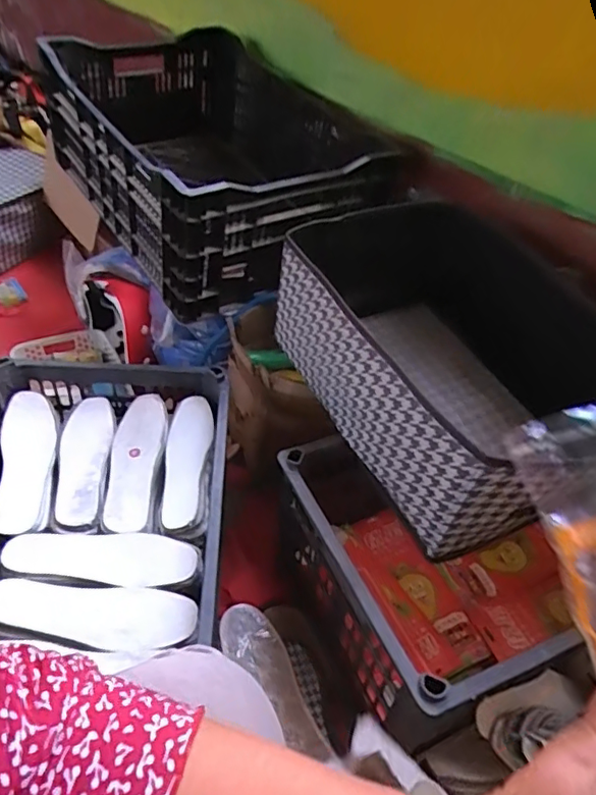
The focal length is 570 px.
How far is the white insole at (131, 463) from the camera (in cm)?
77.8
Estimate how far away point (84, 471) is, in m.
0.763
